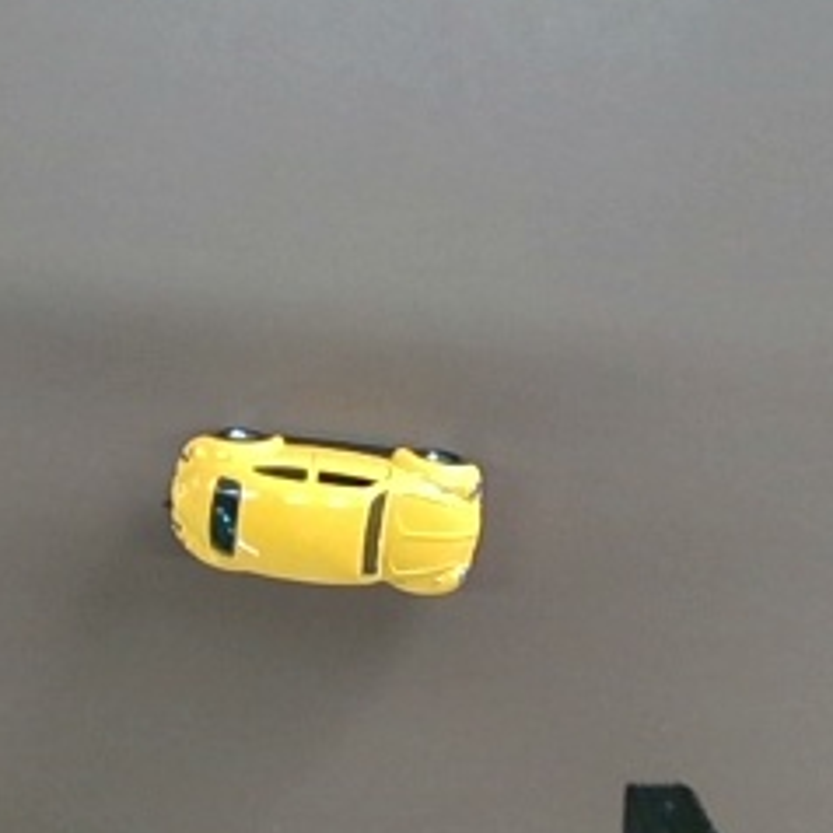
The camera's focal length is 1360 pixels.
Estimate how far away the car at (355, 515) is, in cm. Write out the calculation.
Actual size ≈ 10.6 cm
Edges: (168, 494), (481, 530)
Size in pixels = √((481 − 168)² + (530 − 494)²) = 315 px
Depth = focal length × actual size / size in pixels = 1360 × 10.6 / 315 = 45.8 cm
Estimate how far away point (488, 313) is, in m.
0.467
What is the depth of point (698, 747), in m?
0.490
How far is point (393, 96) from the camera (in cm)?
45.5
